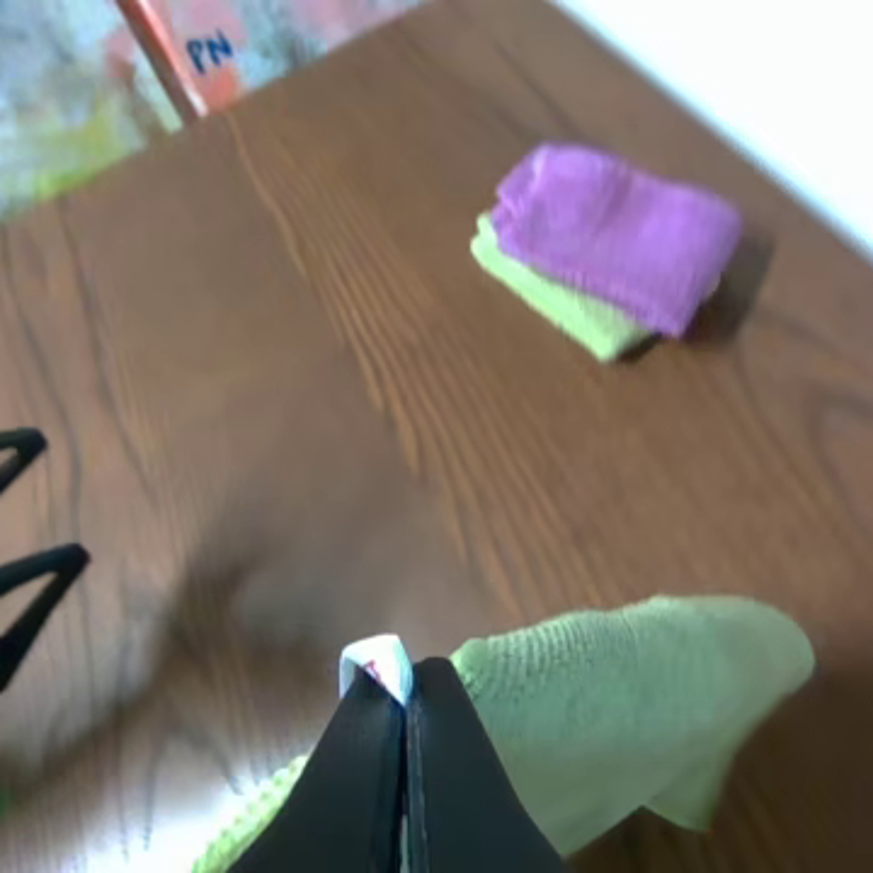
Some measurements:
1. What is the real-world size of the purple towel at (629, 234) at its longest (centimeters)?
16.0 centimeters
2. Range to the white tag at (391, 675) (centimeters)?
8.6 centimeters
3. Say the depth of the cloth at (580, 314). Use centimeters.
54.8 centimeters
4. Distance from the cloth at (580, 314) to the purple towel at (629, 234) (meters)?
0.062 meters
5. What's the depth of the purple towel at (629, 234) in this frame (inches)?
20.7 inches
